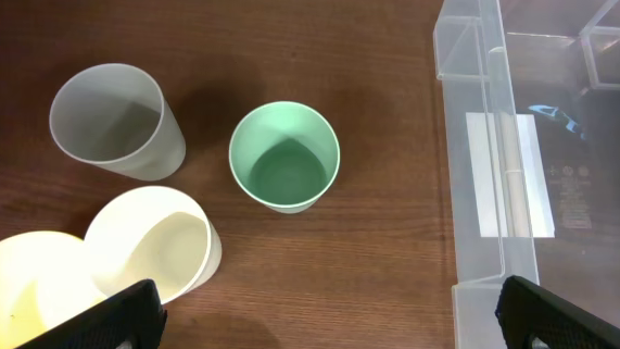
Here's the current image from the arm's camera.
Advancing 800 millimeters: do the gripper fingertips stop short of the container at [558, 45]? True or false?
false
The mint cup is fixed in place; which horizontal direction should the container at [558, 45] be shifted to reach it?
left
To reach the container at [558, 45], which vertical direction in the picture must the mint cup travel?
up
